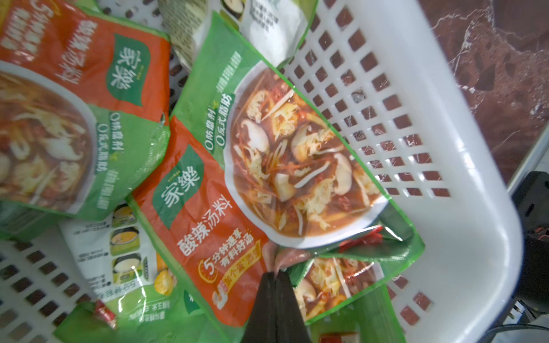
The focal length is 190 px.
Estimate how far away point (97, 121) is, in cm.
12.3
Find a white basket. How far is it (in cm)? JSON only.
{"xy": [460, 281], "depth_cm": 9.6}
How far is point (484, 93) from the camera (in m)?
0.209
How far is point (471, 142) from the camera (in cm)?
8.3
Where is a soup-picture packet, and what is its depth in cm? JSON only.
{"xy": [260, 179], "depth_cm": 12.0}
